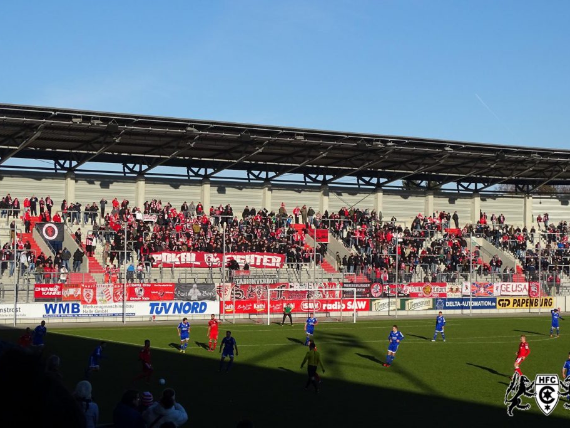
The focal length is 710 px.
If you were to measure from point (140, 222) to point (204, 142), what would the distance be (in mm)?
8444

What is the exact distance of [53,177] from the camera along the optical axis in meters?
60.3

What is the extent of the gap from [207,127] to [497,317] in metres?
27.0

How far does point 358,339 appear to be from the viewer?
1485 inches

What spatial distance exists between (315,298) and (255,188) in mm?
19440

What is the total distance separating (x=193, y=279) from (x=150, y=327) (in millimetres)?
8294

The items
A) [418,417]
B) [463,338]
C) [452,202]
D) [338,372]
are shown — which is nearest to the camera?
[418,417]

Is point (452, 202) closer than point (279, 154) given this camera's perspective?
No

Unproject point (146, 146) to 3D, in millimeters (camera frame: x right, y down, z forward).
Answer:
(-11430, -5586, 58652)

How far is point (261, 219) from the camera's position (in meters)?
64.1

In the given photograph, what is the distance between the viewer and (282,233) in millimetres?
62562

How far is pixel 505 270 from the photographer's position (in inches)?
2608

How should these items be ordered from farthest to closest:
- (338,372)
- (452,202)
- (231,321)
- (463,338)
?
1. (452,202)
2. (231,321)
3. (463,338)
4. (338,372)

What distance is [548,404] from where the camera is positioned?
790 inches

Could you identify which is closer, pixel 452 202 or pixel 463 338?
pixel 463 338

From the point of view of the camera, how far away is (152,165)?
61371 mm

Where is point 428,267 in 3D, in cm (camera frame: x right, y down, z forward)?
(1268, 476, 6288)

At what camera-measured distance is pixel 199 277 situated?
173 ft

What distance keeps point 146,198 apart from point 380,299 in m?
23.2

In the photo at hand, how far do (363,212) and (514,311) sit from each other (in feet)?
58.4

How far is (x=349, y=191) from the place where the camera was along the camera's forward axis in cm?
7183

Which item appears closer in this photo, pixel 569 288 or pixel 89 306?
pixel 89 306

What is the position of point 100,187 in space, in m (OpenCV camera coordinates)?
(-16.04, -2.28, 61.67)
